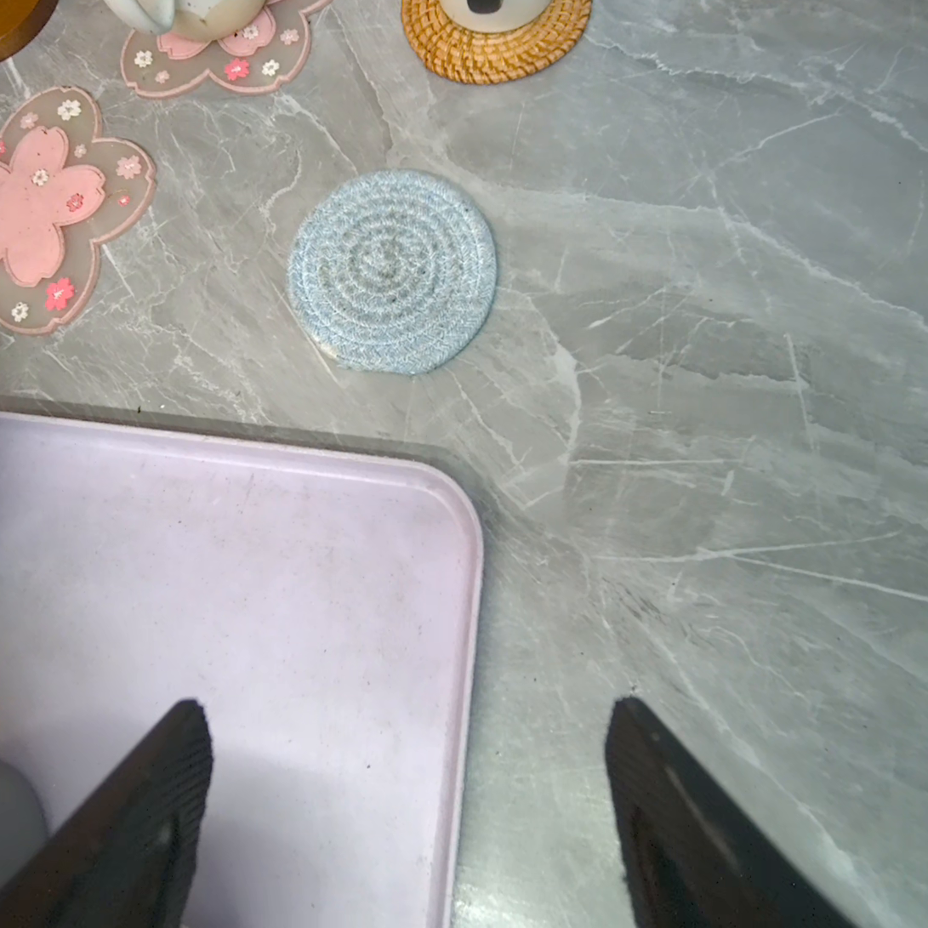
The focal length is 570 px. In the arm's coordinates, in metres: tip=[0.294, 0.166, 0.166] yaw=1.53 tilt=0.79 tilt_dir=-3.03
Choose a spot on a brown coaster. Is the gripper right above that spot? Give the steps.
Brown coaster: at (474, 58)
Where the gripper would land: (455, 650)
Error right in the picture ≈ 0.020 m
Error up in the picture ≈ 0.284 m
Picture right, in the arm's axes = (cos(yaw), sin(yaw)) = (cos(1.53), sin(1.53)) = (0.041, 0.999)
Picture up, in the arm's axes = (-sin(yaw), cos(yaw)) = (-0.999, 0.041)
Move = error right * picture right + error up * picture up = 0.020 * (0.041, 0.999) + 0.284 * (-0.999, 0.041) = (-0.283, 0.032) m
Goal = tip + move = (0.294, 0.166) + (-0.283, 0.032) = (0.011, 0.198) m
Distance to move = sqrt((-0.283)^2 + 0.032^2) = 0.285 m
Lined up (within 0.02 m)? 0.285 >= 0.02, so no
